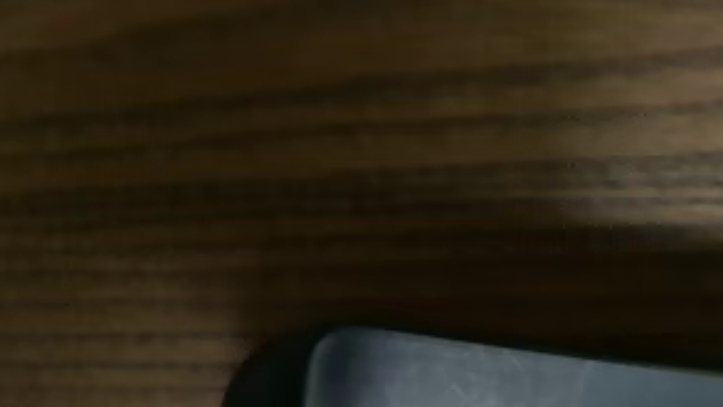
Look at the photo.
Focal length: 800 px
At what distance from the camera does the spot at [455, 43] appear, in cm?
Approx. 18.5 cm
What distance separates the spot at [400, 131] from the camera, in cm?
Approx. 18.6 cm
How far from the spot at [455, 43] is the spot at [339, 166], in cm?
Approx. 3.9 cm
Is the gap between the camera and the spot at [721, 48] smaller than 10 cm?
No
Can you tell how far the spot at [339, 166] is from the camera, in cm?
Approx. 18.7 cm
The spot at [502, 60] is how far from the camera, in cm?
Approx. 18.4 cm
Range to the spot at [144, 102], in cm?
Approx. 19.0 cm
Find the depth of the spot at [260, 8]. Answer in cm.
Approx. 18.7 cm
